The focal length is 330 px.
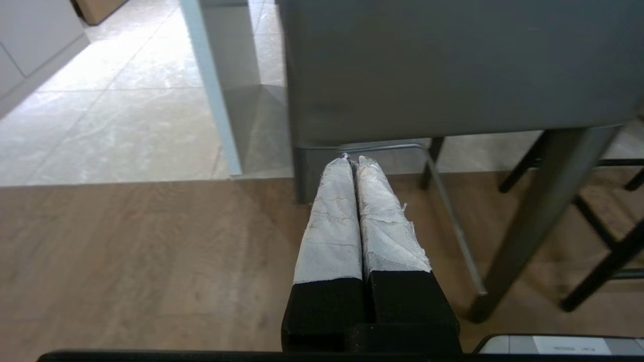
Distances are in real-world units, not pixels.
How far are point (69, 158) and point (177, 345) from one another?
0.823 m

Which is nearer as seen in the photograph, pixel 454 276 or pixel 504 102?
pixel 504 102

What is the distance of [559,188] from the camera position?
43.8 cm

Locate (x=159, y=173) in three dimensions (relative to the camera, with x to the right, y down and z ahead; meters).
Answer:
(-0.529, -0.035, 1.062)

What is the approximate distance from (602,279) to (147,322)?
98.5 centimetres

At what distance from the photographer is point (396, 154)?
1.137 metres

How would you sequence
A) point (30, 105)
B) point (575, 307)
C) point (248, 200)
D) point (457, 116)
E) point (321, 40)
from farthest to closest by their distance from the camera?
point (30, 105) → point (248, 200) → point (575, 307) → point (457, 116) → point (321, 40)

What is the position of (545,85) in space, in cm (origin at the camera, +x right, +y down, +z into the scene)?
(21.4, -9.5, 31.1)

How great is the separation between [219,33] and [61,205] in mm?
705

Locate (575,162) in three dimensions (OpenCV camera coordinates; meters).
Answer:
(0.318, -0.027, 0.406)

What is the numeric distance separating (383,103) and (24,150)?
140.4cm

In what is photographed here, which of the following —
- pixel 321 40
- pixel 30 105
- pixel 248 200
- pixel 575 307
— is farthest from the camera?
pixel 30 105

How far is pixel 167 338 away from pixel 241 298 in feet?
0.570

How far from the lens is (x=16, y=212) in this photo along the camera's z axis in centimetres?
95.8

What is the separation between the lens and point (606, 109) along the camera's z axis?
1.122 ft

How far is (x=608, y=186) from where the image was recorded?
1012 millimetres

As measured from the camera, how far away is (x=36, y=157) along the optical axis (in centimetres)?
112.8

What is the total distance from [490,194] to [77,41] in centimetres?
207.5

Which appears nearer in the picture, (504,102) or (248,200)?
(504,102)

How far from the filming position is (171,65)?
161.2 cm

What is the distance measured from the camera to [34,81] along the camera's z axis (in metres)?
1.438

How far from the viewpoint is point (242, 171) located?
1.064 meters
